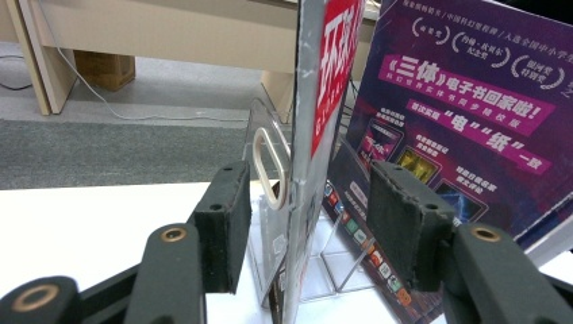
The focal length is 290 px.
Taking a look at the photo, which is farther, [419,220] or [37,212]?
[37,212]

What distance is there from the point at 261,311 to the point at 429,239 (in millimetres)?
237

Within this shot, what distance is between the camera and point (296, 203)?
99 mm

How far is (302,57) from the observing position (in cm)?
7.2

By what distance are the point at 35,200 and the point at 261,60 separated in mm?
1348

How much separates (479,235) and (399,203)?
21 millimetres

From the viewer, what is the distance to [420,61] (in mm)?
244

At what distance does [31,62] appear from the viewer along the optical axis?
3.926 feet

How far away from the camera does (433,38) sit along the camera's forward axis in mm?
228

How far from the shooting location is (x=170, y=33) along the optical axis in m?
1.30

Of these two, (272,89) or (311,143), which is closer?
(311,143)

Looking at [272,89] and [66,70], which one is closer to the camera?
[66,70]

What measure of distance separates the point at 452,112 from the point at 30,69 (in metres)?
1.58

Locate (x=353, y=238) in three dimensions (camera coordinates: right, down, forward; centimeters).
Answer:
(7.8, 8.8, 33.8)

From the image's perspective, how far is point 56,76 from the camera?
1.33 metres

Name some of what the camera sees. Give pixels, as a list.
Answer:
- clear rack [270,176]

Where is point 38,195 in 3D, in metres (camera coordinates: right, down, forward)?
(-0.259, 0.034, 0.304)

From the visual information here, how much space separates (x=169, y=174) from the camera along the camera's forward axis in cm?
126.7
